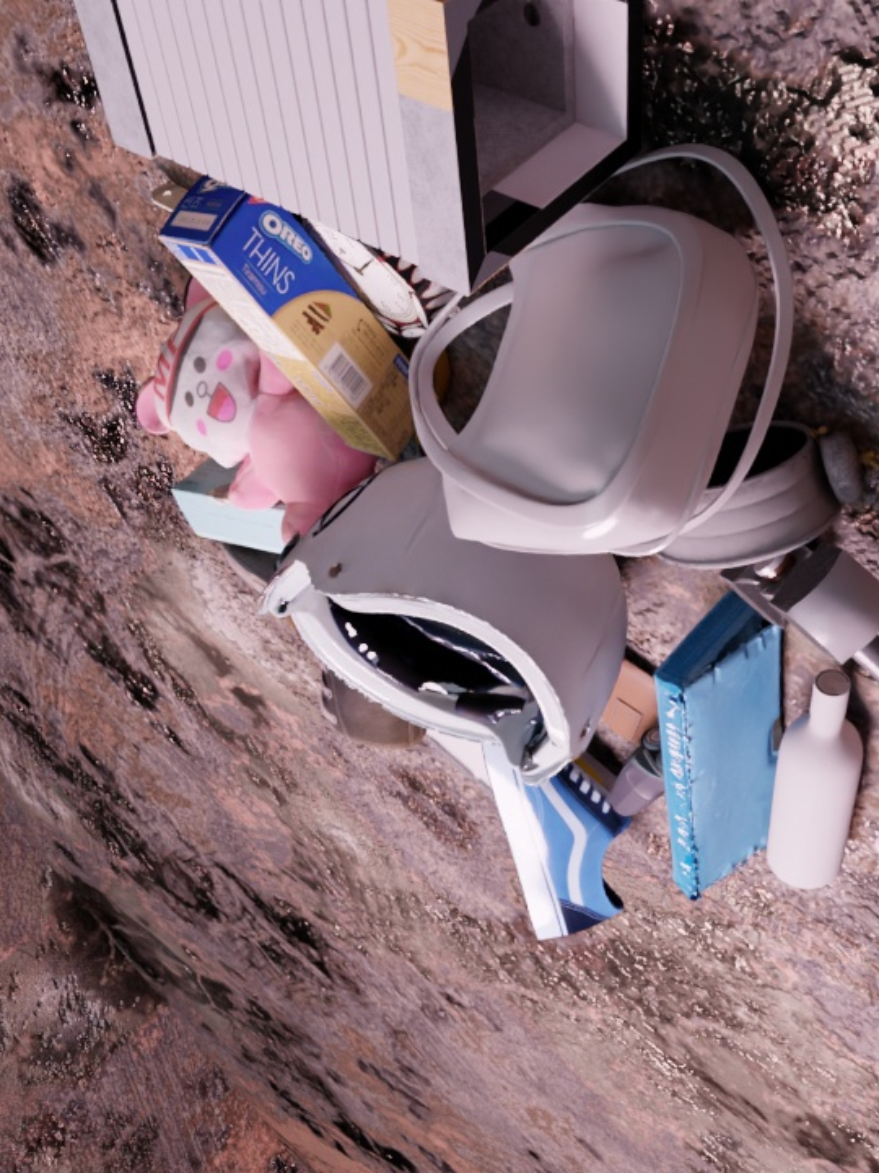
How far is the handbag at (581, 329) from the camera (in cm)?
79.7
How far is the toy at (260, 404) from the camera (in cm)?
108.1
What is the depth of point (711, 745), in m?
0.967
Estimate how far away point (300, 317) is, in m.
0.885
